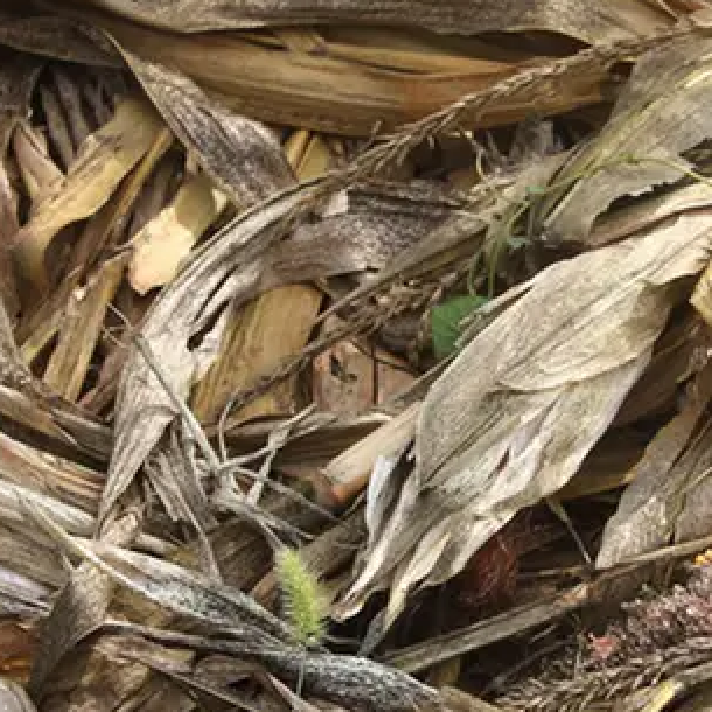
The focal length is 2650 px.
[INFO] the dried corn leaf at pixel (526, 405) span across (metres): 0.060
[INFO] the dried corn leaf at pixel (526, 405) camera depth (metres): 1.002
